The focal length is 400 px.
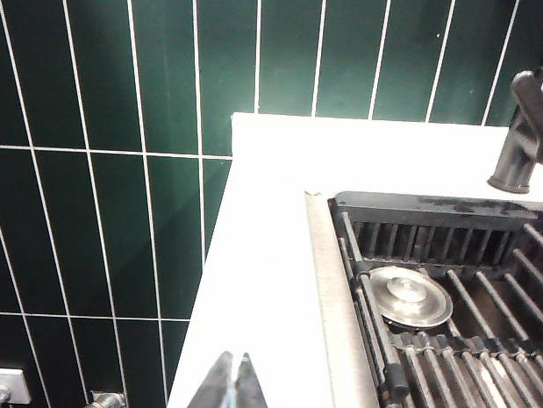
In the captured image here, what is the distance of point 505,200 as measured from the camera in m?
0.450

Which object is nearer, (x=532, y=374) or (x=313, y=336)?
(x=313, y=336)

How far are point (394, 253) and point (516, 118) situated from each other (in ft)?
0.709

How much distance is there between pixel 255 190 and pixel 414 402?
255 millimetres

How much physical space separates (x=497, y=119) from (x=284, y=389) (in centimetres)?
49.2

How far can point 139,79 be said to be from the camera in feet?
1.722

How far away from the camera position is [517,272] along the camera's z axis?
435mm

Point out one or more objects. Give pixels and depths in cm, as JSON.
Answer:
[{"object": "dark slatted rack", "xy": [485, 343], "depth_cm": 34.8}, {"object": "round steel drain cover", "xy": [410, 296], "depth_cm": 37.6}]

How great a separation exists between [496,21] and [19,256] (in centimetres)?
76.3

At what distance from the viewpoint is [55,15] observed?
494mm

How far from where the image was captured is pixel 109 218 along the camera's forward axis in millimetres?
612

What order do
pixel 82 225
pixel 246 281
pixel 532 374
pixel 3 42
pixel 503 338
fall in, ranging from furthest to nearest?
pixel 82 225 → pixel 3 42 → pixel 503 338 → pixel 532 374 → pixel 246 281

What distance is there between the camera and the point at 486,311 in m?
0.411

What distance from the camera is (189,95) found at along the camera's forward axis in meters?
0.532

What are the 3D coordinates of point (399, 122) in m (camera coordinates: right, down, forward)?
(0.175, -0.112, 0.545)

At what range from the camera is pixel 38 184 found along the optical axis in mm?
590

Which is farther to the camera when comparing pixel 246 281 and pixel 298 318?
pixel 246 281

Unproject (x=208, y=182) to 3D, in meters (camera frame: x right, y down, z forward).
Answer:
(-0.092, -0.032, 0.583)
